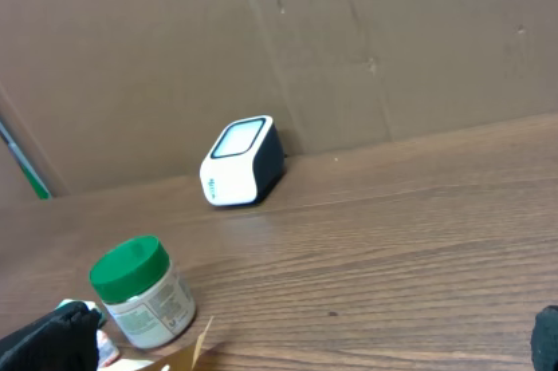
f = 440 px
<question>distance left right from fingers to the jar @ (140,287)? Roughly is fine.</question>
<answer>Left 16 cm.</answer>
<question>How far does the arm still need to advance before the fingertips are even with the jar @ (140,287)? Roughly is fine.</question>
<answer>22 cm.</answer>
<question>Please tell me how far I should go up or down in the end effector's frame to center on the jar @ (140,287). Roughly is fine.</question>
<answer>Down 18 cm.</answer>
